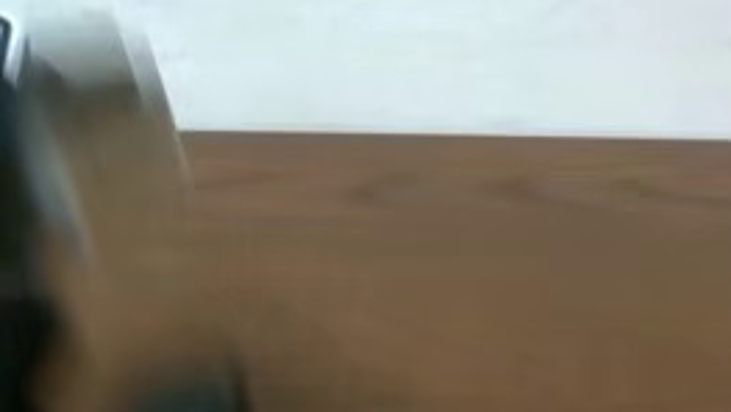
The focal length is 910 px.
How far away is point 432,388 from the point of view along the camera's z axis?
0.382m

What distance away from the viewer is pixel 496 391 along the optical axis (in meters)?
0.380

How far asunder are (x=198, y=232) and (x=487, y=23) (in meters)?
0.232

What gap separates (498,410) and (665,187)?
0.248m

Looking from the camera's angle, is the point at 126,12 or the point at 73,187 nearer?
the point at 73,187

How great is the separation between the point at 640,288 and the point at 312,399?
18.5cm

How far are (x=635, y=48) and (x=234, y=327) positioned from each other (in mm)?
334

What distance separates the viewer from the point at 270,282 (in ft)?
1.495

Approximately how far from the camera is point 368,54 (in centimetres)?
59.8

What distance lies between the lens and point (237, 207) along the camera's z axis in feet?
1.728

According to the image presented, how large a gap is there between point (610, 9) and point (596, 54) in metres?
0.030

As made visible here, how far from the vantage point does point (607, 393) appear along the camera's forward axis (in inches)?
14.94

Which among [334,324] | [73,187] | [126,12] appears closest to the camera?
[73,187]

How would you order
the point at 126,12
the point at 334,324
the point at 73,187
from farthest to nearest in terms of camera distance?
the point at 126,12 → the point at 334,324 → the point at 73,187

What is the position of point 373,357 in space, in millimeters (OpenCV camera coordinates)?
(4, 68, 400)

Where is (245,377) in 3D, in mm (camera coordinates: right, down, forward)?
(-51, 74, 386)

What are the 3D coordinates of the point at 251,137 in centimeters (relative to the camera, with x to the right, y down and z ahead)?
(-7.7, -4.5, 61.4)

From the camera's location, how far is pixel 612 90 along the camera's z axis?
1.993 feet

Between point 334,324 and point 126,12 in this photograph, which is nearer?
point 334,324

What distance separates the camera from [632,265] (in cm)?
47.5

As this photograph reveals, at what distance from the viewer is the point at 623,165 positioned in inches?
23.08

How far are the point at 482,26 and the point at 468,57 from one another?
0.022 metres
